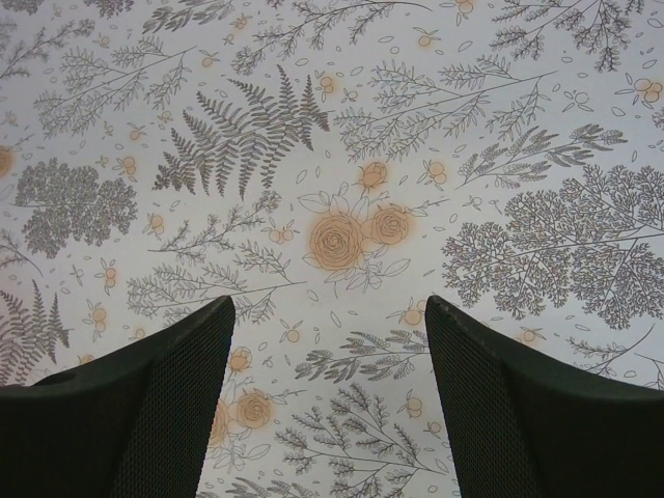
Is the spot at pixel <222, 397> out past 20 centimeters from the camera?
1. Yes 2. No
Answer: 1.
Is the spot at pixel <39, 128> out past 20 centimeters from the camera?
1. Yes 2. No
Answer: 1.
Is the spot at pixel <548, 72> out past 13 centimeters from the camera?
1. Yes 2. No
Answer: 1.
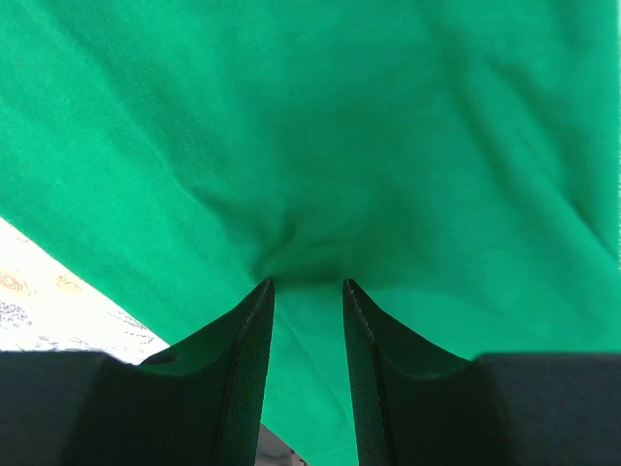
Is the spot at pixel <417, 81> out past 6 centimeters from the camera?
1. No 2. Yes
Answer: 2.
Is the spot at pixel <339, 130> out past 16 centimeters from the camera?
1. Yes 2. No
Answer: 2.
Is the spot at pixel <548, 103> out past 20 centimeters from the camera?
1. Yes 2. No
Answer: 2.
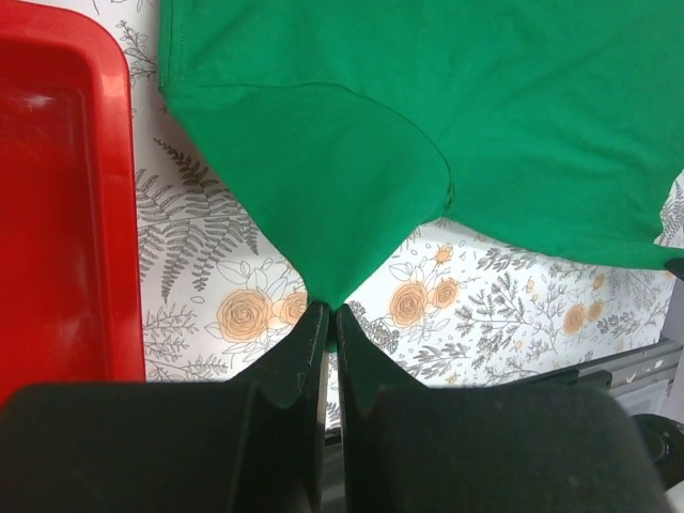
Is the spot at pixel <524, 47> out past 66 centimeters from the camera?
1. Yes 2. No
Answer: 2.
Is the spot at pixel <521, 375> out past 20 centimeters from the camera?
1. No 2. Yes
Answer: 2.
Is the spot at pixel <250, 34> out past 62 centimeters from the camera?
1. No 2. Yes
Answer: 1.
